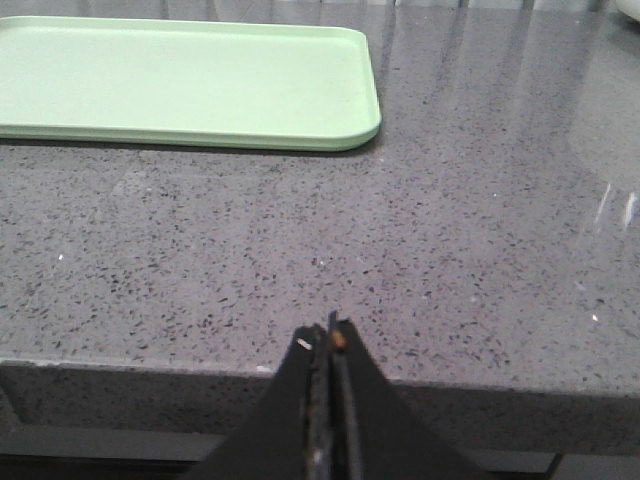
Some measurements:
**Question:** For the next grasp on the tray @ (83,79), shift left or shift right?
**Answer:** Left.

**Question:** At what distance from the camera does the tray @ (83,79) appear? No need to be exact.
**Answer:** Around 385 millimeters.

